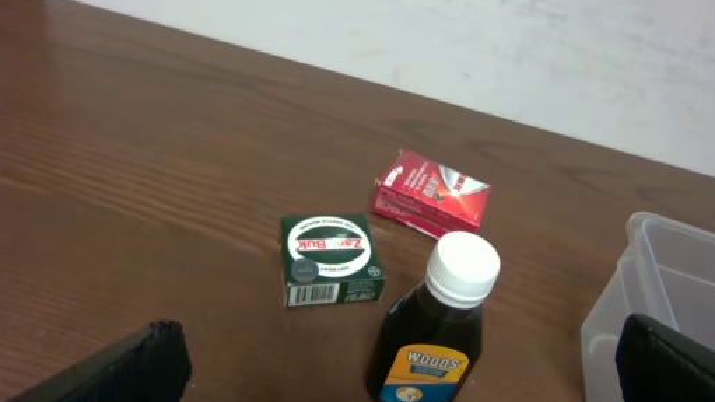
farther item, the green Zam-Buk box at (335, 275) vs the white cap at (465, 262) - The green Zam-Buk box
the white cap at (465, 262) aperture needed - 2.8 centimeters
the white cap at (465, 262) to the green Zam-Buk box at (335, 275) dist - 11.6 centimeters
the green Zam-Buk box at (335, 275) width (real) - 6.1 centimeters
